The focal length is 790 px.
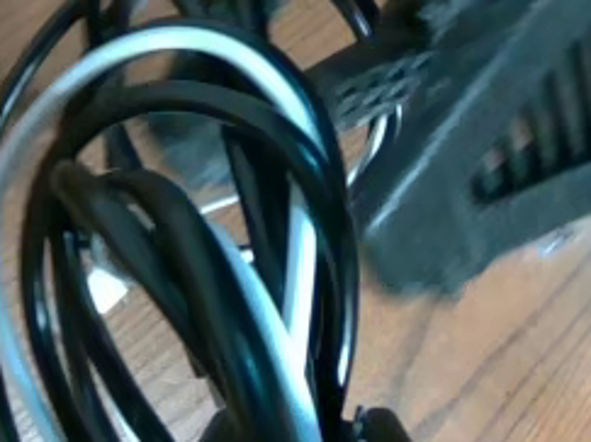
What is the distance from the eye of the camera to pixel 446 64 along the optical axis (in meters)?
0.093

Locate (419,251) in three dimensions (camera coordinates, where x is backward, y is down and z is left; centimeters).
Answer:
(-10.0, 0.4, -1.6)

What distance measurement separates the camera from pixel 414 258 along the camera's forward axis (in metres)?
0.100

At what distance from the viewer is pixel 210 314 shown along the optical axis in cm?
8.6

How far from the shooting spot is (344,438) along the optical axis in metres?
0.086

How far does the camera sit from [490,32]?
9.1 centimetres

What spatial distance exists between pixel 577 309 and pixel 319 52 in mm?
187

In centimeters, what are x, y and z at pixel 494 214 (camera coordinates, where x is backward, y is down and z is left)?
(-10.3, -0.1, -2.6)

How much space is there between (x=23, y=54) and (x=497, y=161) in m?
0.176

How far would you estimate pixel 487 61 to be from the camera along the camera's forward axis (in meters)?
0.091

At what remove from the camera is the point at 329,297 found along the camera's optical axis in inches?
3.88

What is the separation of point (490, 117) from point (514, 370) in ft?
0.946

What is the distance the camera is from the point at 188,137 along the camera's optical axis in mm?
127

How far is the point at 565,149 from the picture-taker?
10.8 centimetres

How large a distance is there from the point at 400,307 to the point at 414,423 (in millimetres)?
48

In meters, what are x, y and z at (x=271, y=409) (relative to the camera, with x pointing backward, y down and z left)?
(-0.082, 0.019, 0.002)

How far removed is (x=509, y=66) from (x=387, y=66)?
0.162 ft
